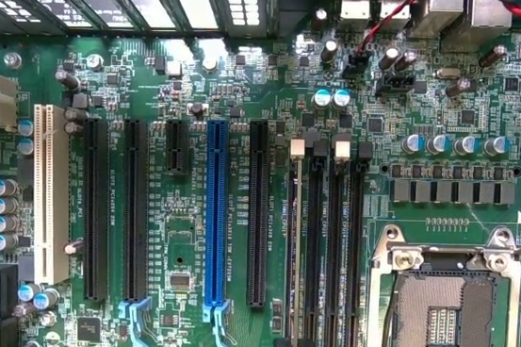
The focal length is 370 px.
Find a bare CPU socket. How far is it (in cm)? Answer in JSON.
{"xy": [444, 325], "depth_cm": 18.8}
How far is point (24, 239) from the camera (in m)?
0.190
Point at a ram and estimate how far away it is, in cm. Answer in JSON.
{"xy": [295, 255], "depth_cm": 18.5}
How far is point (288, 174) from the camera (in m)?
0.186
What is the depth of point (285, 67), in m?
0.185
